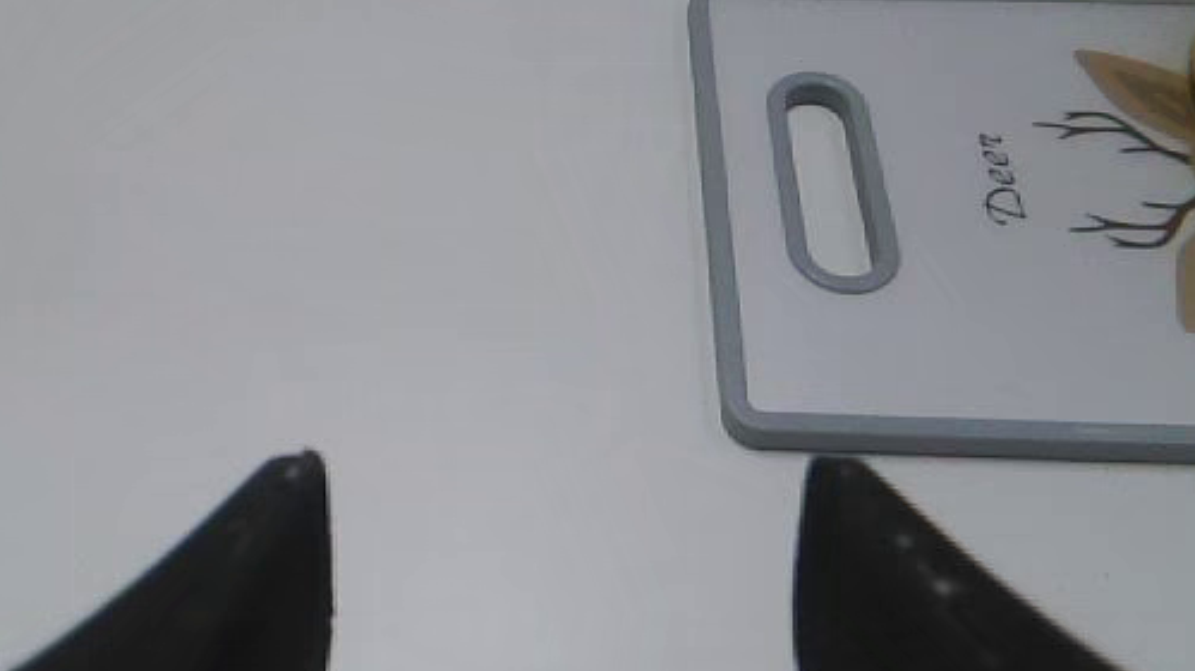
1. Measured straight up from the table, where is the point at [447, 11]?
0 millimeters.
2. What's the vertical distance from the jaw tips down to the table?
223 millimeters.
